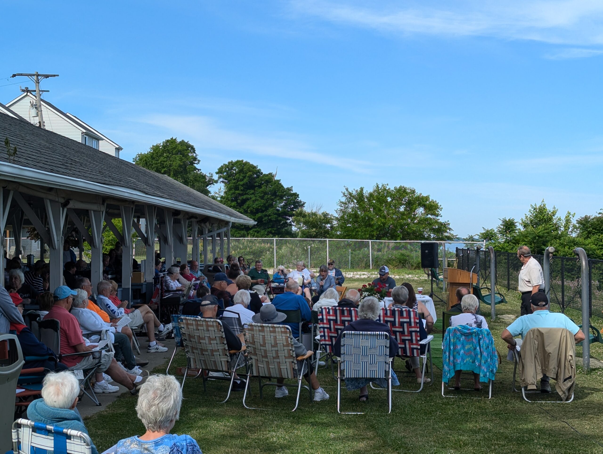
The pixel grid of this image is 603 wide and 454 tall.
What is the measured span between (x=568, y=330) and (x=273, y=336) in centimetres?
302

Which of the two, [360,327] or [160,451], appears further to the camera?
[360,327]

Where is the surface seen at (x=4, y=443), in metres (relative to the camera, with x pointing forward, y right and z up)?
(3.82, -1.93, -1.41)

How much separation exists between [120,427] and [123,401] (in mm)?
965

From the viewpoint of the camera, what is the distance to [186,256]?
670 inches

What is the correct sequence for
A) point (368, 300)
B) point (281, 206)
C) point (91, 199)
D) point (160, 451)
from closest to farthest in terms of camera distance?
point (160, 451) → point (368, 300) → point (91, 199) → point (281, 206)

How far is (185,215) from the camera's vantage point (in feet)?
53.3

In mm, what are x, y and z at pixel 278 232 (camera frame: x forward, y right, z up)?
(53750, -2077, -506)

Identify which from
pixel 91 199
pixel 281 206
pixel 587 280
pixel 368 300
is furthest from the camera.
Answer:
pixel 281 206

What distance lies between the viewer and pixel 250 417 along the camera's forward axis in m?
5.57

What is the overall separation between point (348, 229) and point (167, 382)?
1364 inches

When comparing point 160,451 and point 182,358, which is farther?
point 182,358

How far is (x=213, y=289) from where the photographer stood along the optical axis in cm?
951

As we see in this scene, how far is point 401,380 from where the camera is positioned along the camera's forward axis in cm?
732

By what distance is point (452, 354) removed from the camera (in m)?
6.38

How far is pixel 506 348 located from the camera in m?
9.58

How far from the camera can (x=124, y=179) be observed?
11.5m

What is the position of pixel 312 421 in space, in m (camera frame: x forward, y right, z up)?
(5.47, 0.11, -1.81)

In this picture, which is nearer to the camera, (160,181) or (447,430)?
(447,430)

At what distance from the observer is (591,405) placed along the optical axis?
19.9 feet

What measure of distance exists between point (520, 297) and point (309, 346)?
11572mm

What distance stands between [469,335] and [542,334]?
726mm

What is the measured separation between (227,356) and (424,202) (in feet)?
105
